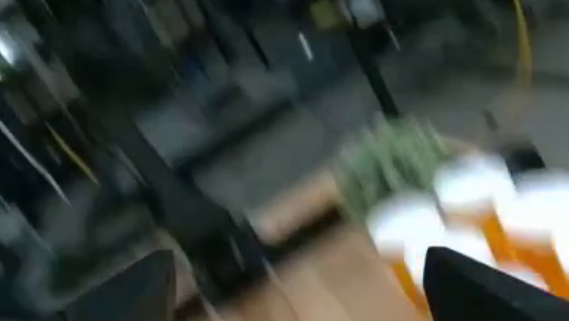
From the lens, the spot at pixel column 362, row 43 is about 111 inches away.
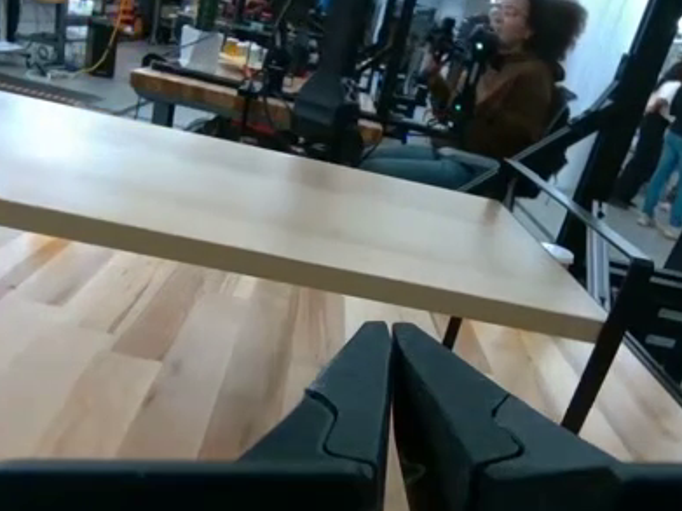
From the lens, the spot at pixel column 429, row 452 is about 3 inches away.
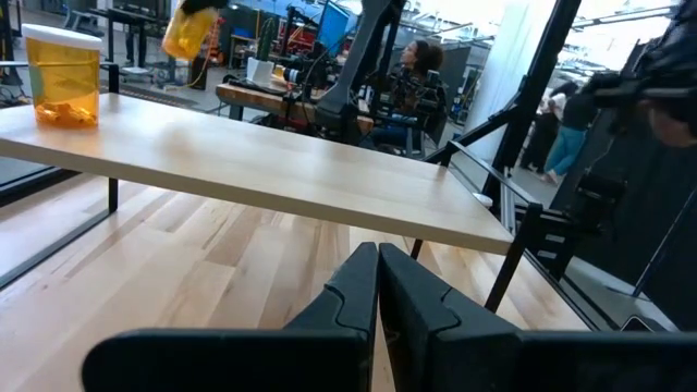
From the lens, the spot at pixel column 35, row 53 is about 10 inches away.
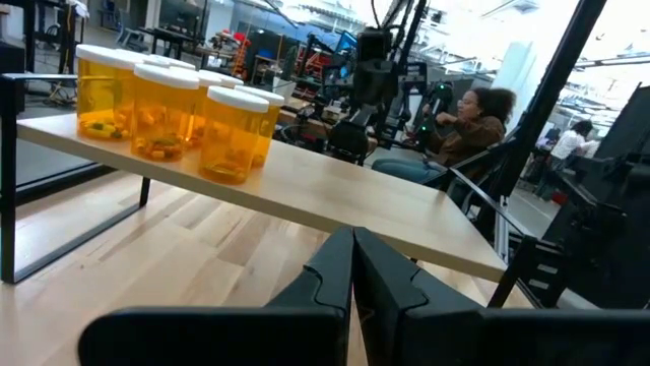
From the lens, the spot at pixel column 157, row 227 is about 17 inches away.
